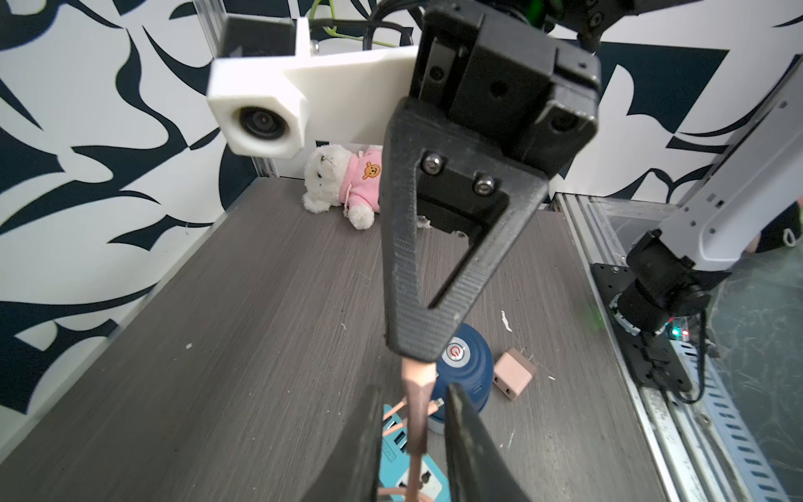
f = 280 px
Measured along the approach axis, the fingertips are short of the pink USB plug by 18.8 cm.
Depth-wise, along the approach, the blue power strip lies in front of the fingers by 9.1 cm.
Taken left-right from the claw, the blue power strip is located 1.5 cm to the left.
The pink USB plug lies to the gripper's right.
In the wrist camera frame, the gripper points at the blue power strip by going down.
